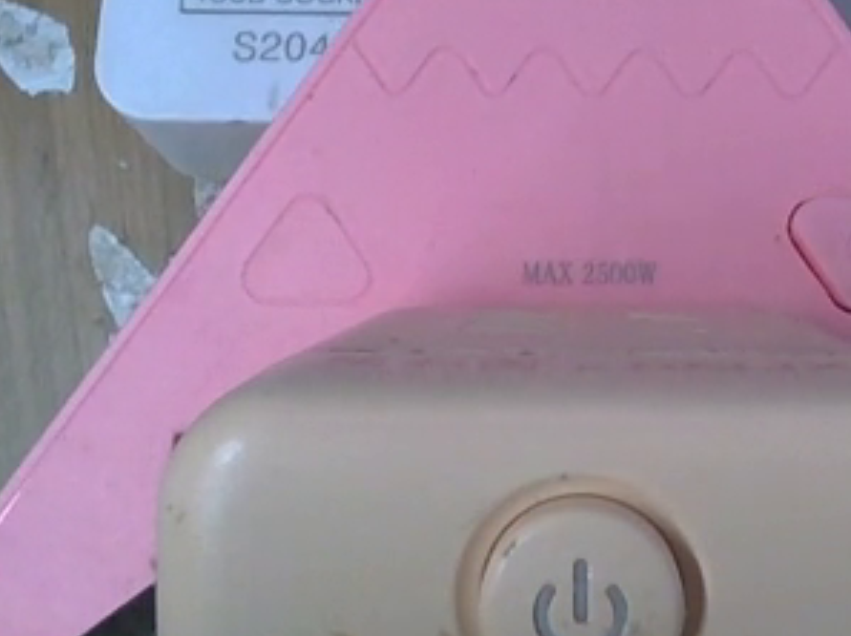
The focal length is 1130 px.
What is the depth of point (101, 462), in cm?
13.1
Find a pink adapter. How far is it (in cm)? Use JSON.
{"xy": [600, 95], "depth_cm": 13.2}
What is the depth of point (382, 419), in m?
0.072
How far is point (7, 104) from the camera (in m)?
0.231
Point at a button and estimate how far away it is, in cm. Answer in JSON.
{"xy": [580, 608], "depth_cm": 7.0}
